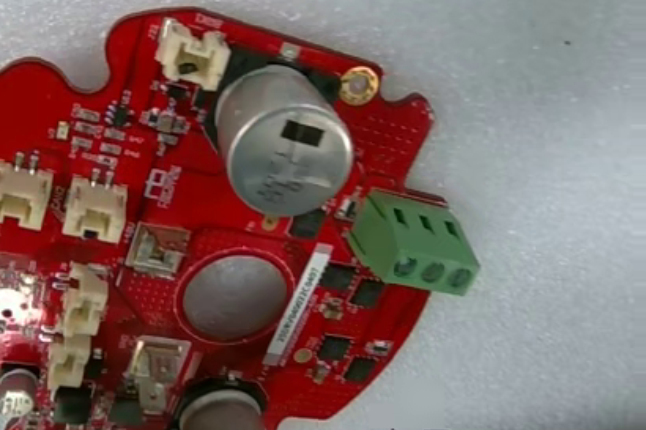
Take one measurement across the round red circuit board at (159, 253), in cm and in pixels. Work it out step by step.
Real size ≈ 8.1 cm
Endpoints: (2, 415), (352, 56)
Size in the image = √((352 − 2)² + (415 − 56)²) = 501 px
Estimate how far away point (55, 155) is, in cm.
8.8
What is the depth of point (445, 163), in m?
0.107
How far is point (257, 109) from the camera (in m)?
0.076
